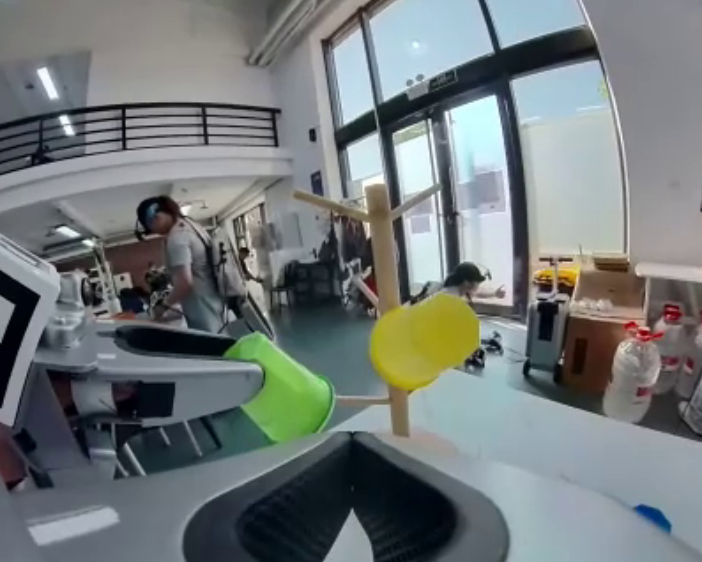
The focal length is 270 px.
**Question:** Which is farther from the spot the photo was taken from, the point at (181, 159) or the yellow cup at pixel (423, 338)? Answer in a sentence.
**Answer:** When the point at (181, 159) and the yellow cup at pixel (423, 338) are compared by camera distance, the farther is the point at (181, 159).

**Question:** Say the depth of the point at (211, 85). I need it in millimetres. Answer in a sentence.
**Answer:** The estimated depth of the point at (211, 85) from the camera is 3620 mm.

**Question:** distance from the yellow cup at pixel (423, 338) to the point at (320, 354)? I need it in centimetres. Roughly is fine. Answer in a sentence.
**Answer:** Measured point to point, the yellow cup at pixel (423, 338) and the point at (320, 354) are 248 cm apart.

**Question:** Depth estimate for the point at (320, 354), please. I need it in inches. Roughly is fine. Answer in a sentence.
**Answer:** Looking through the camera, the point at (320, 354) is about 100 in away.

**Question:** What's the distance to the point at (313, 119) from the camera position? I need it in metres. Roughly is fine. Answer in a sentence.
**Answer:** From the viewpoint of this photo, the point at (313, 119) is 3.72 m away.

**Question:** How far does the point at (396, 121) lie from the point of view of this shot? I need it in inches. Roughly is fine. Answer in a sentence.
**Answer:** In camera coordinates, the point at (396, 121) has a depth of 119 in.

